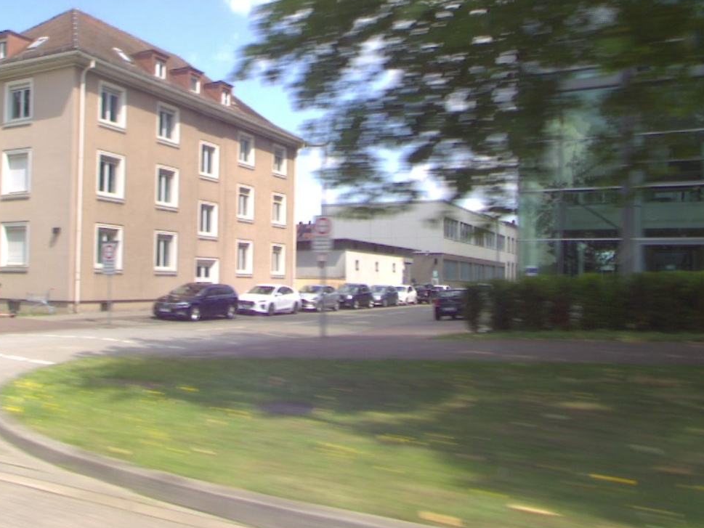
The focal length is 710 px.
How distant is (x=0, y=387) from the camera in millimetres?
8543

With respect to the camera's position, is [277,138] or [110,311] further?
[277,138]

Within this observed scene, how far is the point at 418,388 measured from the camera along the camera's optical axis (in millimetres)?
8617

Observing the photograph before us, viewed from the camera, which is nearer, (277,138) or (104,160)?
(104,160)

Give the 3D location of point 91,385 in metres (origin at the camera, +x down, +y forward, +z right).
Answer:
(1.50, 8.79, -3.35)

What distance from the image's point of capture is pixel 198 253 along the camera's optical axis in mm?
35797

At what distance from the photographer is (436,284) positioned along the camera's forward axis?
78376 millimetres

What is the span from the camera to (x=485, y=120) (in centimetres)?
994

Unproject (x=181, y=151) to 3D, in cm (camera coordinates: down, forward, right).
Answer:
(-533, 3420, -838)

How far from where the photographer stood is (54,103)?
2779 centimetres

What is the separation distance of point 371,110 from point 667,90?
23.7ft

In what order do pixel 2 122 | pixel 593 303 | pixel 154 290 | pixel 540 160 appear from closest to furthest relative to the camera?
pixel 540 160, pixel 593 303, pixel 2 122, pixel 154 290

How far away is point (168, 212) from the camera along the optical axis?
33271mm

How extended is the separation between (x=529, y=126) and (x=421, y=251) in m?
71.3

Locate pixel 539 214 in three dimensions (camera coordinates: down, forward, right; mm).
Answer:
(-5251, 82792, 20169)

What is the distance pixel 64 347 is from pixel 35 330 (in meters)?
6.67

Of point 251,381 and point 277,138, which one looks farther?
point 277,138

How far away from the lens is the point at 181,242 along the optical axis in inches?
1350

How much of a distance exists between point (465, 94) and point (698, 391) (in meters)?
4.35

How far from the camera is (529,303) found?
1916 cm

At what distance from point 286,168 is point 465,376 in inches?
1409

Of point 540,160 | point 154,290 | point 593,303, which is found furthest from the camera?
point 154,290

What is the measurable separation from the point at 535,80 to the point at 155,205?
84.0ft
